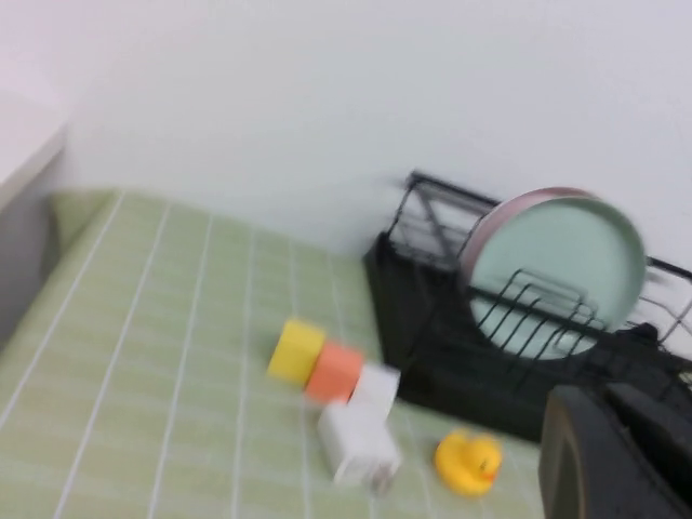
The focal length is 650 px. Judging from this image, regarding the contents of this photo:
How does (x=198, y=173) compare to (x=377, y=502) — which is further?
(x=198, y=173)

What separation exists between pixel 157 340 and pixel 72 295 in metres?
0.08

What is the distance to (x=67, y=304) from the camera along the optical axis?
0.52 meters

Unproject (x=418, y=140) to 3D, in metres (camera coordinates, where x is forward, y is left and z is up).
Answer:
(0.773, -0.091, 0.153)

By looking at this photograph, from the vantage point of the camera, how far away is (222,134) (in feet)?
2.48

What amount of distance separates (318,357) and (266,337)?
7.6 centimetres

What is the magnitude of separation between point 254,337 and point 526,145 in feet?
1.36

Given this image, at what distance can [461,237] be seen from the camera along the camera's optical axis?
830 mm

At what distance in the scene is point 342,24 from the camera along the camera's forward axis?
2.343ft

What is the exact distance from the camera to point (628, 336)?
89.3 centimetres

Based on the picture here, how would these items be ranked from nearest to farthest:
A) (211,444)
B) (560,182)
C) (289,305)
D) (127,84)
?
1. (211,444)
2. (289,305)
3. (127,84)
4. (560,182)

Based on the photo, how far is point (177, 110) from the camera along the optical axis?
2.438 ft

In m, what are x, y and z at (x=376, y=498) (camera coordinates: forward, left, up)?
(0.462, -0.025, -0.162)

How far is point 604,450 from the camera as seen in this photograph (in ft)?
0.28

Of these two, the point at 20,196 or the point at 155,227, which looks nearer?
the point at 155,227

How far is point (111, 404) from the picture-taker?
0.44 metres

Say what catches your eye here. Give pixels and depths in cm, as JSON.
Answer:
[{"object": "plate", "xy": [562, 265], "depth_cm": 72.7}, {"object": "rack", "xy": [427, 325], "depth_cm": 59.1}]

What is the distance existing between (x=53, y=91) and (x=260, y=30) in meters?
0.24
